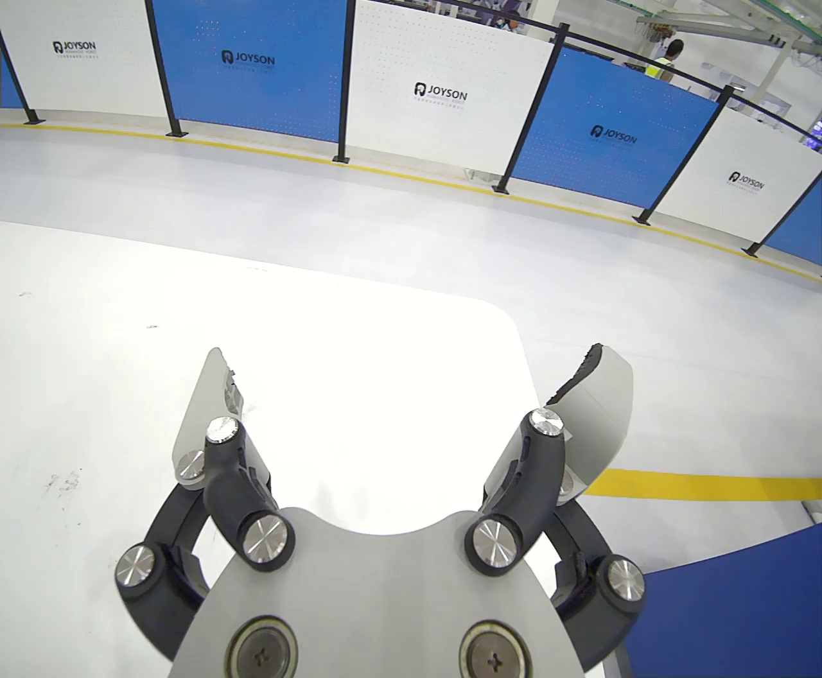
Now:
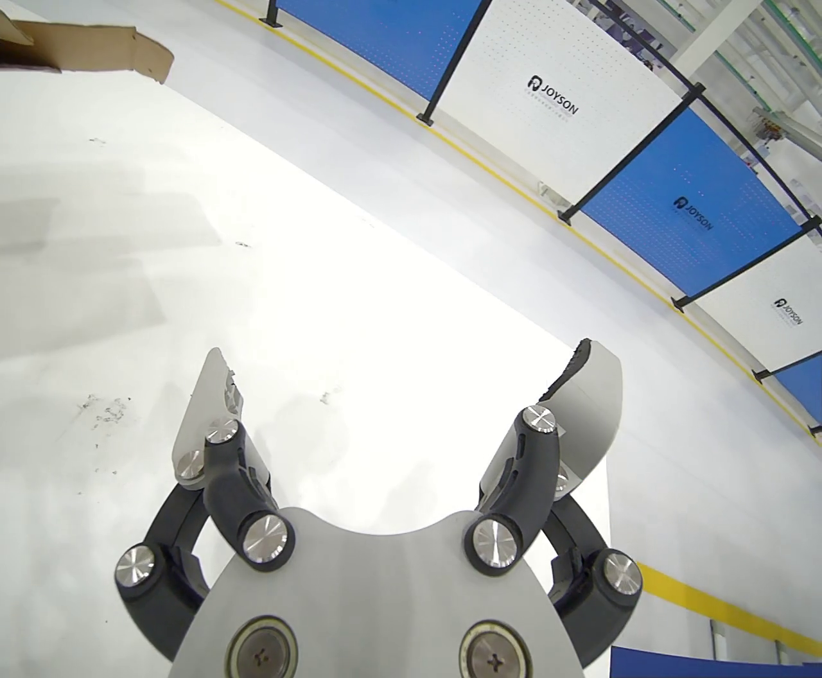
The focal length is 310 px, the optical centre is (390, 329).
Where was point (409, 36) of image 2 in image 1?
[297, 97]
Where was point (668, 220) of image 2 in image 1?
[593, 151]
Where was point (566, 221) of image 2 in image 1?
[503, 191]
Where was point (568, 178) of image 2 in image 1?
[488, 154]
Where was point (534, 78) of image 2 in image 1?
[418, 85]
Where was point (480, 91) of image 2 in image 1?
[377, 116]
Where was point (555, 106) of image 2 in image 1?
[446, 100]
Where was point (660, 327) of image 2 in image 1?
[633, 248]
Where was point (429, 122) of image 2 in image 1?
[345, 160]
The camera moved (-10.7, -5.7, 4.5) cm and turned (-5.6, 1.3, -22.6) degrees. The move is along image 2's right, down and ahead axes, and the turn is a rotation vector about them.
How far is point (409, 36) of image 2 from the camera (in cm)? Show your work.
In image 1: (297, 97)
Lens distortion: too large to triangulate
Depth ≈ 190.0 cm
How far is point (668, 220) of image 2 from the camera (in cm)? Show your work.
In image 1: (593, 151)
Lens distortion: too large to triangulate
Depth ≈ 217.1 cm
